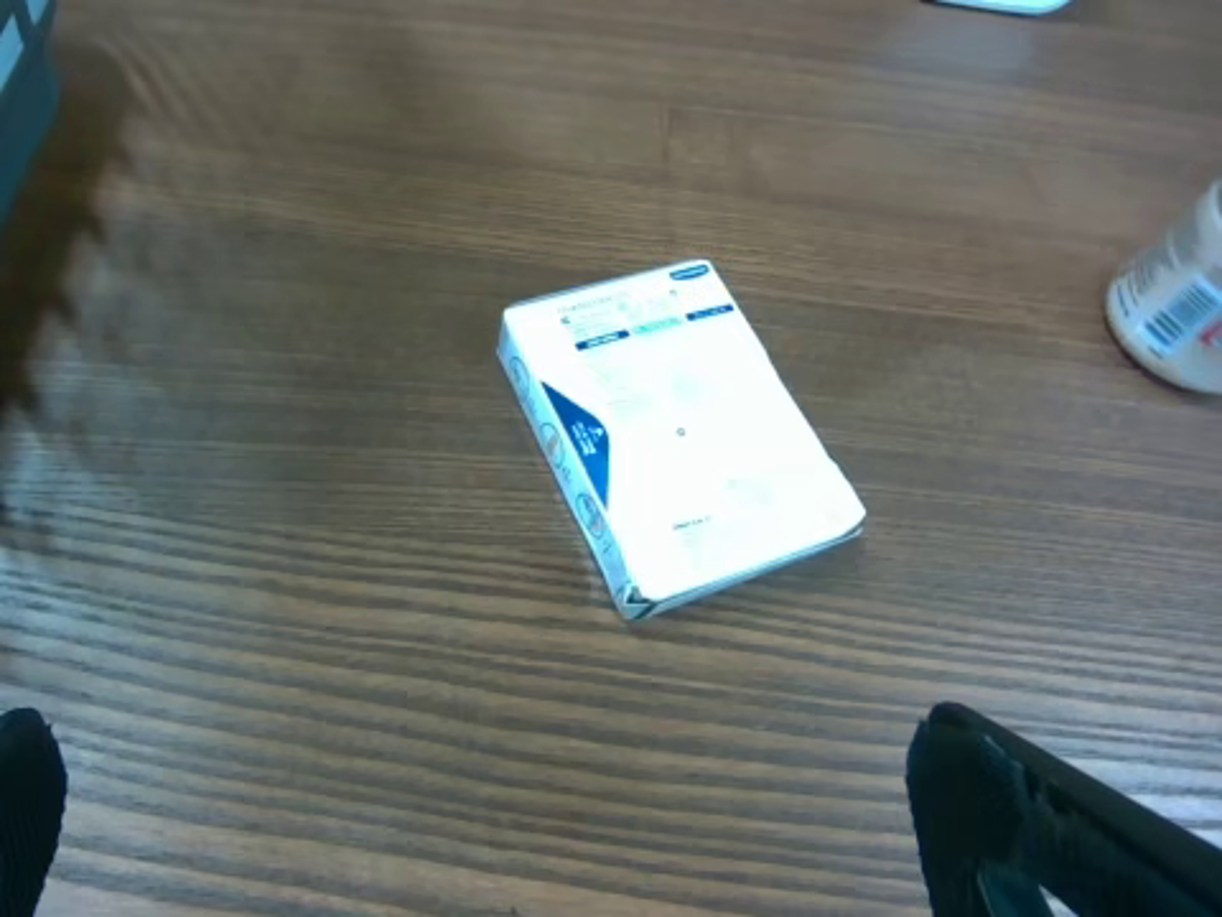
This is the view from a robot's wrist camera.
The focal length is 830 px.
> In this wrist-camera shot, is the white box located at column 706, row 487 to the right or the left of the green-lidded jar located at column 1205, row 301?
Left
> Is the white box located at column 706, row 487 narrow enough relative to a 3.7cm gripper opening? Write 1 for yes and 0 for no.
0
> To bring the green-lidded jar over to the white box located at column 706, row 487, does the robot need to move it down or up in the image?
Down
